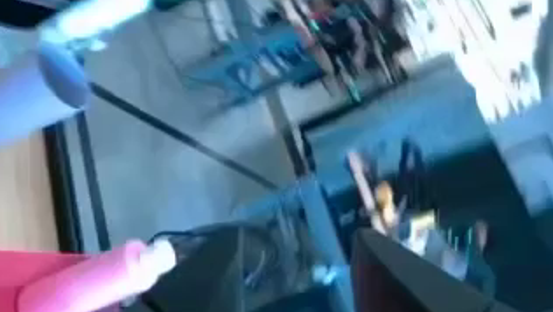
Question: Which object lies further away from the lens, the surface at <399, 235> or the surface at <135, 237>?
Answer: The surface at <399, 235>

Question: Along the viewing direction, how far away is the surface at <356, 106>? No need to be exact.
Answer: 3.9 m

Question: how much further is the surface at <189, 219> than the surface at <375, 249> from the cam
No need to be exact.
Answer: 2.9 m

Question: What depth would a depth sensor at the camera report for the surface at <151, 251>? No need to be exact.
Answer: 0.5 m

Question: Please tell me the depth of the surface at <324, 100> as seen from the camera. No need to be exact.
Answer: 4.1 m

